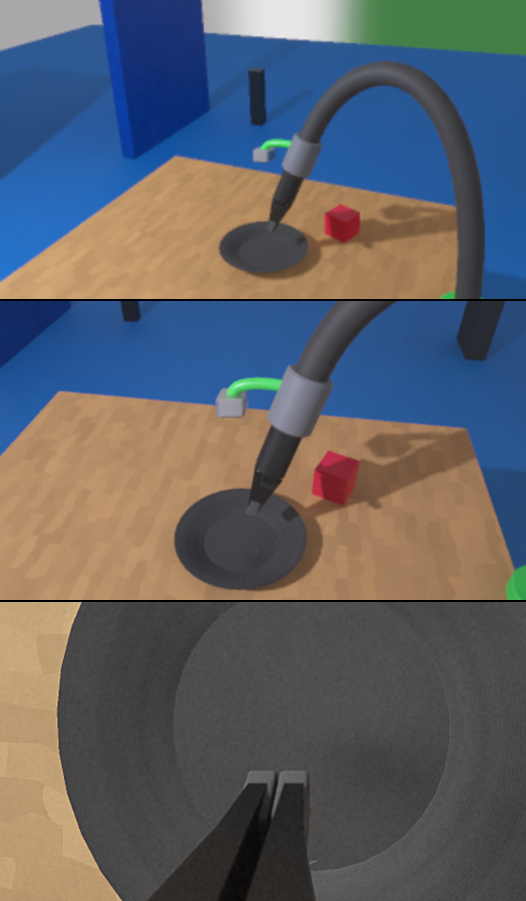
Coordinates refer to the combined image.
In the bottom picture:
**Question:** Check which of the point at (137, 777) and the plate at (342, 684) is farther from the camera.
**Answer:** the point at (137, 777)

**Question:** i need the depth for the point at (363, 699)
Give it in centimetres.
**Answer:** 17.2 cm

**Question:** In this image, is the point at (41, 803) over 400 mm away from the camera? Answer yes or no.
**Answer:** no

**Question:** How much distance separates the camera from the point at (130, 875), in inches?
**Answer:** 7.8 in

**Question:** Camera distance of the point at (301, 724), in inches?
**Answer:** 7.1 in

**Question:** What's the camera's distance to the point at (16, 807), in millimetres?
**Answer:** 237 mm

